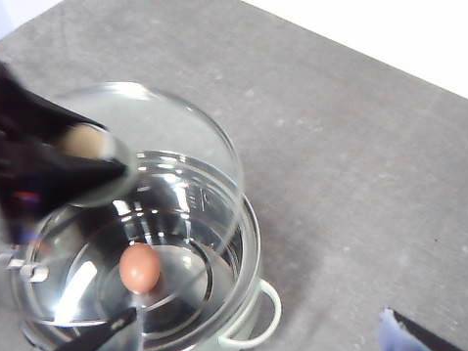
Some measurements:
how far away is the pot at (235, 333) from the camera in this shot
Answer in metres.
Around 0.411 metres

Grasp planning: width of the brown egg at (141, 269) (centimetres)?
Around 4.1 centimetres

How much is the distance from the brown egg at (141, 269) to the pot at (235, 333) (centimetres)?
Around 12.5 centimetres

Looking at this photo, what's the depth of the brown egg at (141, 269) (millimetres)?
Around 459 millimetres

